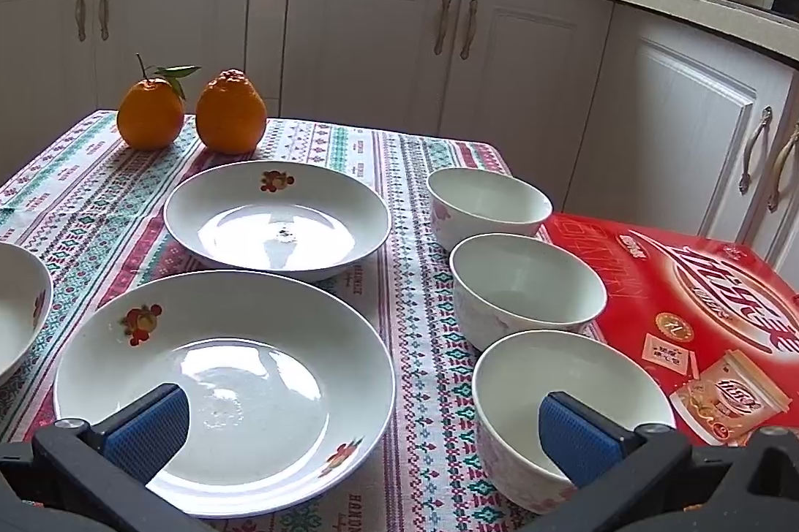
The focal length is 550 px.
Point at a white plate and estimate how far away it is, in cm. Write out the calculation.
Pixel: (288, 218)
Endpoints: (167, 200), (387, 235)
Size in pixels = √((387 − 167)² + (235 − 200)²) = 223 px
Physical size ≈ 18.1 cm
Depth = focal length × physical size ÷ size in pixels = 550 × 18.1 ÷ 223 = 44.6 cm
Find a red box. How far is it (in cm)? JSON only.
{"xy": [691, 308], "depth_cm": 45.5}
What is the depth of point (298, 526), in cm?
23.3
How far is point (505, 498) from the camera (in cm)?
25.9
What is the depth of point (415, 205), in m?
0.536
